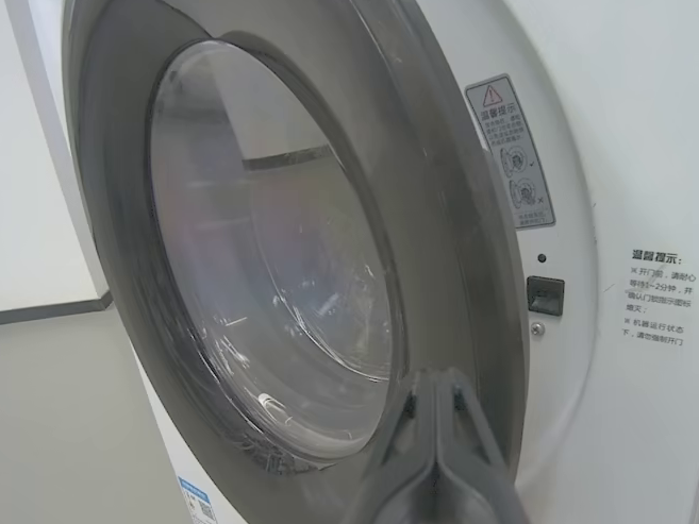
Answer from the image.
Q: Tell which is farther away: the point at (497,65) or the point at (685,234). Use a full sentence.
A: In terms of distance to the camera, between the point at (497,65) and the point at (685,234) the larger belongs to the point at (497,65).
Q: Which is at a greater distance from the camera, the point at (99,368) or the point at (188,473)? Use a full sentence.
A: Of the point at (99,368) and the point at (188,473), the camera is farther from the point at (99,368).
Q: Distance from camera to the point at (638,468): does it exceed 700 mm? (Y/N)
A: N.
Q: Range to the point at (22,445)? Use a full sentence.
A: Looking through the camera, the point at (22,445) is about 1159 mm away.
Q: Camera-to-point at (589,102) range? Use a full sentence.
A: The point at (589,102) lies at roughly 250 mm from the camera.
